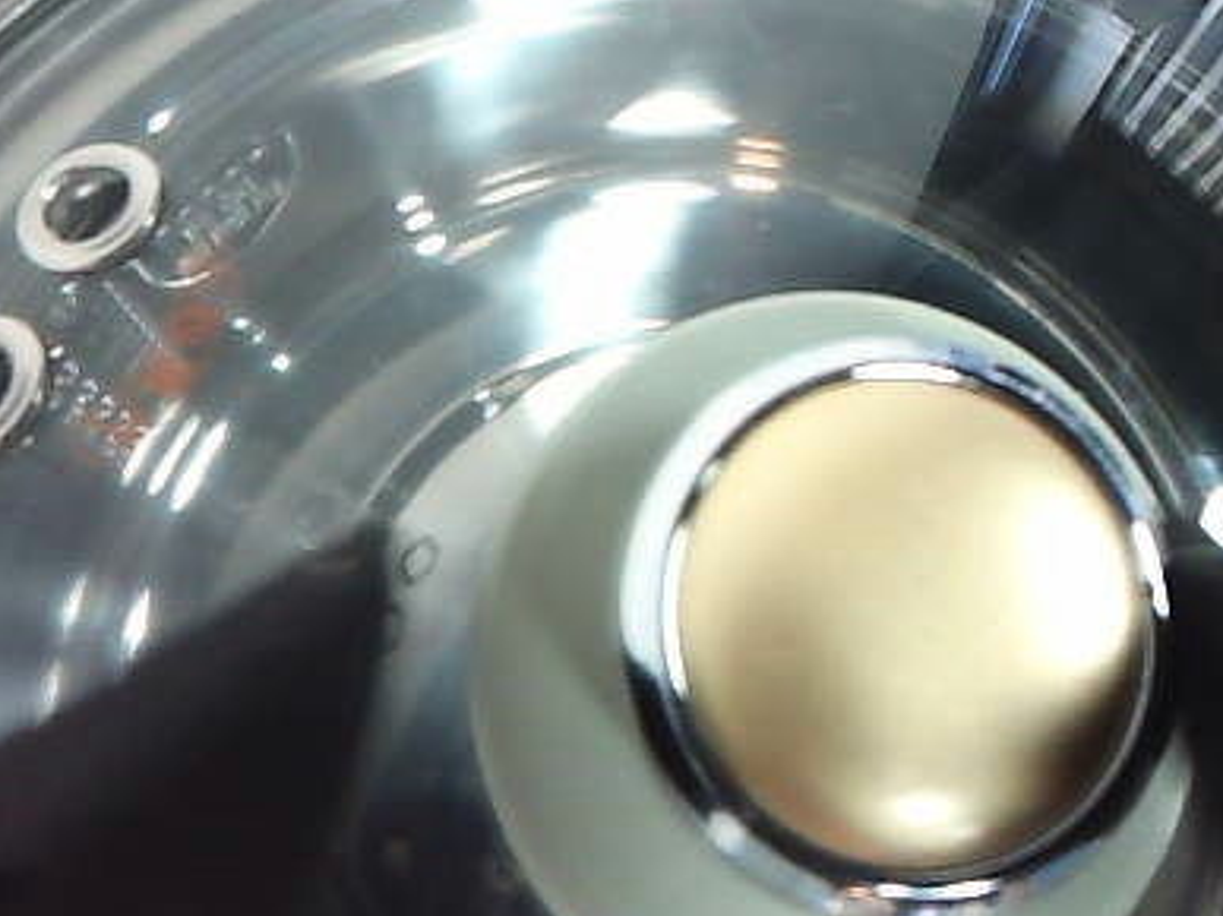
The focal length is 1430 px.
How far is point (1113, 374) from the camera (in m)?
0.24
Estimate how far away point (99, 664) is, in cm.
18.7
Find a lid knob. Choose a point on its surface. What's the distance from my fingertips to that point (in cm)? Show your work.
Where the fingertips would meet: at (768, 563), depth ≈ 13.3 cm
Lid knob: at (911, 620), depth ≈ 11.4 cm
Ahead = object depth − fingertip depth = 11.4 − 13.3 = -1.9 cm
Right of the fingertips ≈ 1.1 cm
Down from the fingertips ≈ 0.1 cm
Total distance = √(ahead² + right² + down²) = √((-1.9)² + 1.1² + 0.1²) = 2.2 cm
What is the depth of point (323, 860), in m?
0.11
